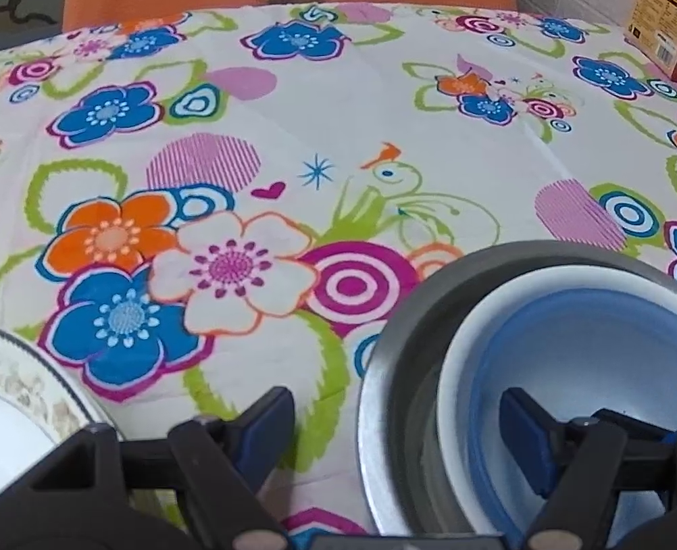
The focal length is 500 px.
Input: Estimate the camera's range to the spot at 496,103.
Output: The range from the camera to the spot at 496,103 is 32.0 centimeters.
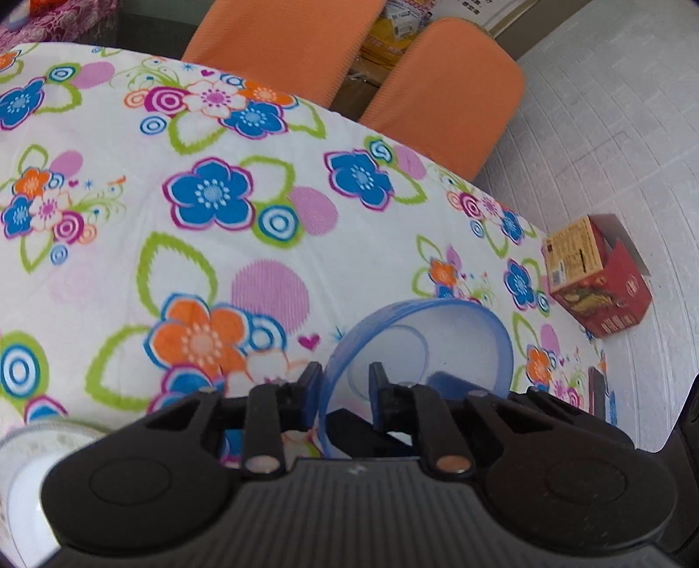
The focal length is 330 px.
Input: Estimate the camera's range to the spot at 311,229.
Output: The range from the camera to the spot at 311,229 is 28.1 centimeters.
